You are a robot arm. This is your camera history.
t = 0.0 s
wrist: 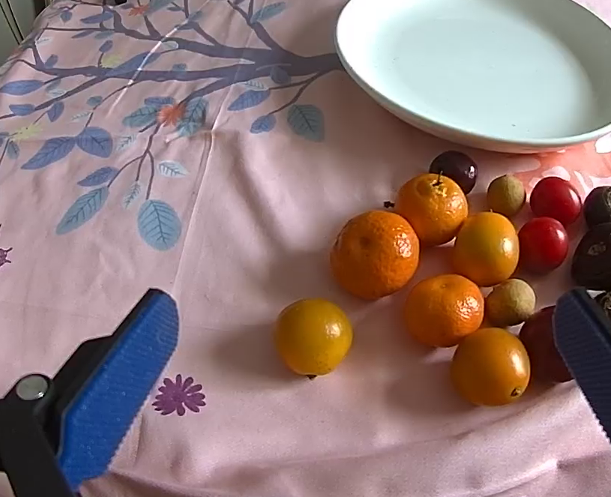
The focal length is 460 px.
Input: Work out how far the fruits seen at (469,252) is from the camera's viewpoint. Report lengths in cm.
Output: 22.3 cm
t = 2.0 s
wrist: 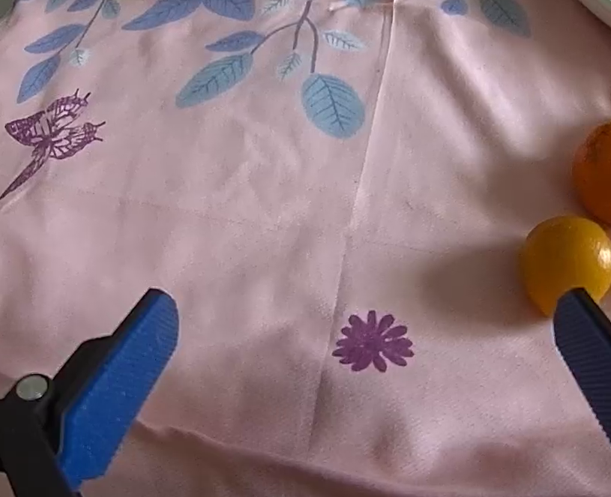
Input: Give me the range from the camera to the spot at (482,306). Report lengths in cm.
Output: 15.9 cm
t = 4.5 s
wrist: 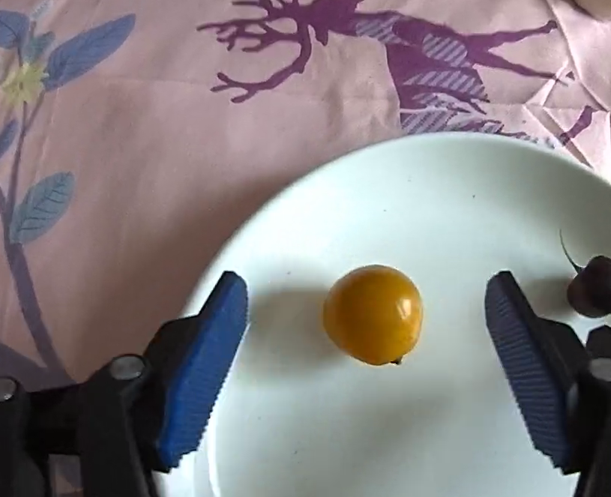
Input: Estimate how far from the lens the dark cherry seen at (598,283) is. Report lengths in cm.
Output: 17.2 cm
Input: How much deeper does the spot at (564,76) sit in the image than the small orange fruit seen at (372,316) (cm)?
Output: 9.3 cm
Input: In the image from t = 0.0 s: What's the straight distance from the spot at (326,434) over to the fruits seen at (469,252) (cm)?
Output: 11.3 cm
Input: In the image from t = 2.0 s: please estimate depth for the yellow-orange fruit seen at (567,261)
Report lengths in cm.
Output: 13.4 cm
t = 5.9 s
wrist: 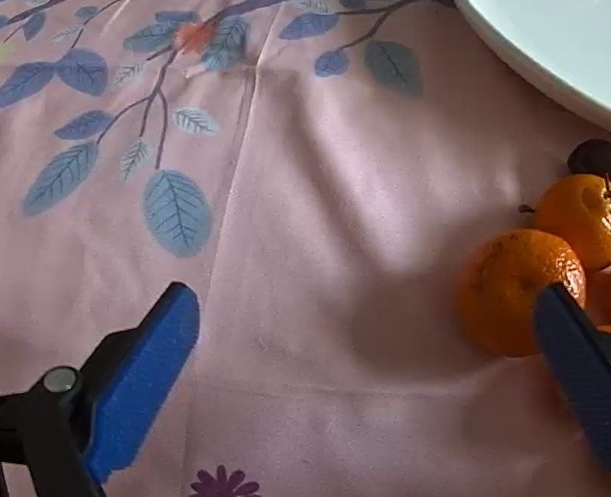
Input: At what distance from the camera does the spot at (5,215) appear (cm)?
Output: 18.4 cm
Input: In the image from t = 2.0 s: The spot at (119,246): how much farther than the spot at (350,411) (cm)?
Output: 4.0 cm
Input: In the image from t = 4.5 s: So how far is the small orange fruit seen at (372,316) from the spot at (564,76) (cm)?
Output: 21.8 cm
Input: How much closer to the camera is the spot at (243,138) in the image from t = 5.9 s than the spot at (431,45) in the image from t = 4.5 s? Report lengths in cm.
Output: 5.0 cm
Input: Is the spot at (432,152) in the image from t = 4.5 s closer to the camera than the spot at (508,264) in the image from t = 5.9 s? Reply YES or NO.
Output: NO
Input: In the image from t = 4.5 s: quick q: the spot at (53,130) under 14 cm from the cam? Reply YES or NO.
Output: NO
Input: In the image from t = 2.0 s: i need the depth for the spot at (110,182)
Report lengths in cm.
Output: 19.9 cm
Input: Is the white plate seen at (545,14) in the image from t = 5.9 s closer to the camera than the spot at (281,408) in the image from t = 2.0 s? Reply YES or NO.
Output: NO
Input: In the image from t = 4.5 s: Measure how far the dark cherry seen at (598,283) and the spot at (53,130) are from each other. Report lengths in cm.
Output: 27.1 cm
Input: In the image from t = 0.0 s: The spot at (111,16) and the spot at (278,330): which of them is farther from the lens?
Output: the spot at (111,16)
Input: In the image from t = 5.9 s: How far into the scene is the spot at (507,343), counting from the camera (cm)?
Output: 13.9 cm
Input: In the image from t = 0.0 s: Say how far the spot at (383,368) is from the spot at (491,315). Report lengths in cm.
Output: 5.9 cm
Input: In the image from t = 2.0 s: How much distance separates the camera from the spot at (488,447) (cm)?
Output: 12.6 cm
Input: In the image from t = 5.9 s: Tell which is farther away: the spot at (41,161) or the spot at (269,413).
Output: the spot at (41,161)
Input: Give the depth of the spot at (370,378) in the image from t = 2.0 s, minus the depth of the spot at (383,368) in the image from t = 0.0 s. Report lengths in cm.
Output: -6.8 cm
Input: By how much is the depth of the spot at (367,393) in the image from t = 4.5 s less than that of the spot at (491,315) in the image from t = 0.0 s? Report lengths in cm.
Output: 3.6 cm
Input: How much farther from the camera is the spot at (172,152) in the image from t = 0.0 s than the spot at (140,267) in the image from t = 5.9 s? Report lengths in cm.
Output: 14.3 cm
